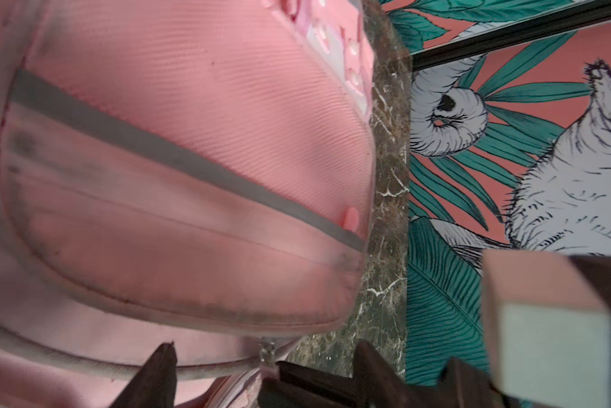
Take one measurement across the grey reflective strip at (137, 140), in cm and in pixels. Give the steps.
Physical size ≈ 20.7 cm
Edge pixels: (13, 82), (363, 247)
Size in pixels = √((363 − 13)² + (247 − 82)²) = 387 px
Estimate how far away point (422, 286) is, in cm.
68.2
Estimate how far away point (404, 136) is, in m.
0.642
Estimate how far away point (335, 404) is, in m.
0.124
